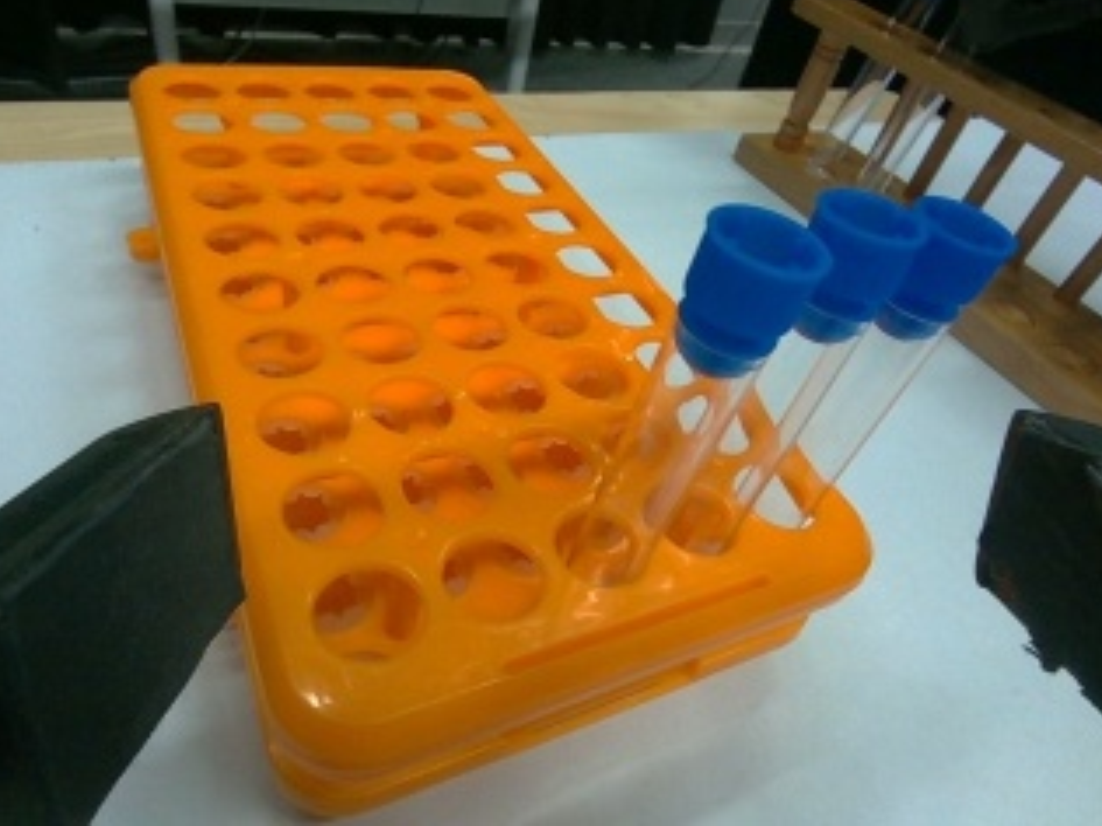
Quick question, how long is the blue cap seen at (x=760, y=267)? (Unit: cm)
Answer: I'd say 2.2 cm.
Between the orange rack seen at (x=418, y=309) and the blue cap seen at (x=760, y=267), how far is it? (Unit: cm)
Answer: Somewhere around 11.0 cm.
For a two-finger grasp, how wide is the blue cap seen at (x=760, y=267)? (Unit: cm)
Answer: The blue cap seen at (x=760, y=267): about 1.5 cm.
